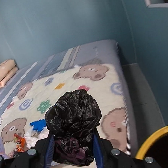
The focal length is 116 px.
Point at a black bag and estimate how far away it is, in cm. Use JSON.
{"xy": [74, 122], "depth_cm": 10.9}
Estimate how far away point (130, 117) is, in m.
0.411
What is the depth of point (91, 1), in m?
1.118
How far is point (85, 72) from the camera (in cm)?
72.3
